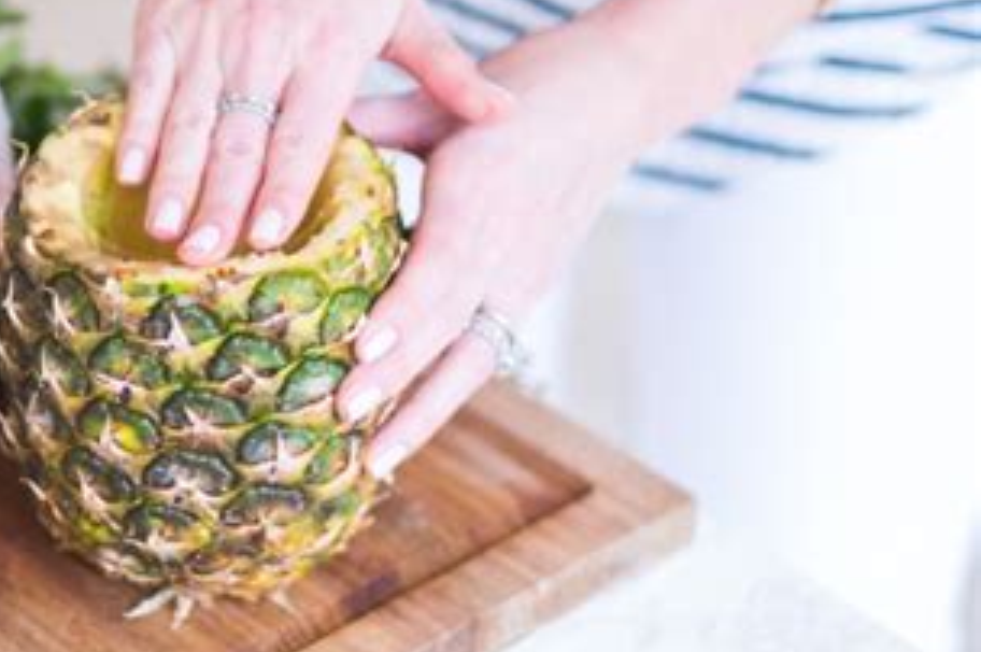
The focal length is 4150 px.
The 3D distance between the point at (727, 379) and the pineapple at (188, 369) comes to 48 centimeters.
Compared with the point at (279, 266), the point at (727, 379) is farther from the lens by 42 centimeters.
The actual distance between the point at (279, 266) and the point at (524, 243) is close to 13 centimeters.
The distance between the lens and the pineapple is 129 centimeters.
The distance from the camera to the point at (582, 101) is 141 centimeters.
The camera is separated from the point at (524, 243) by 139 centimeters.
